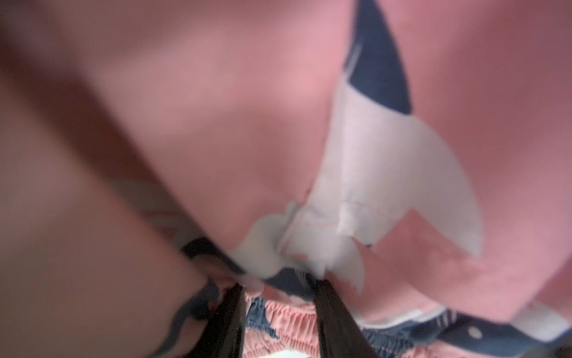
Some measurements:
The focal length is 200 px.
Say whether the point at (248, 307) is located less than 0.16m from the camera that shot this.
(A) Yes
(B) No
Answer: A
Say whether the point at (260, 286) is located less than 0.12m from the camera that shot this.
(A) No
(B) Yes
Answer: B
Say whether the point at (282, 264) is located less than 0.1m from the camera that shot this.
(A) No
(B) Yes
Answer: B
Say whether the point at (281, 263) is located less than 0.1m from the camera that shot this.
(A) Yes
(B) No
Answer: A
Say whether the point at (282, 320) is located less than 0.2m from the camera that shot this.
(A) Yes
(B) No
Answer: A
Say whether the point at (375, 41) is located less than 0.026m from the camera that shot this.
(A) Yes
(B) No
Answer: B
